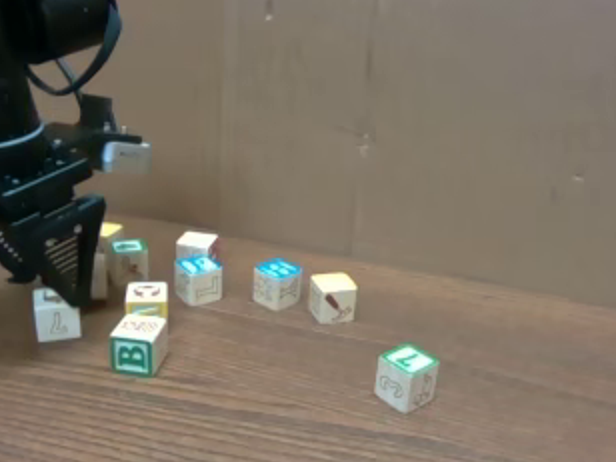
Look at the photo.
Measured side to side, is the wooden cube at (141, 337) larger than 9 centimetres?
no

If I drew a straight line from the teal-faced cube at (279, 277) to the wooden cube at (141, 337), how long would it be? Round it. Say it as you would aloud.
fourteen centimetres

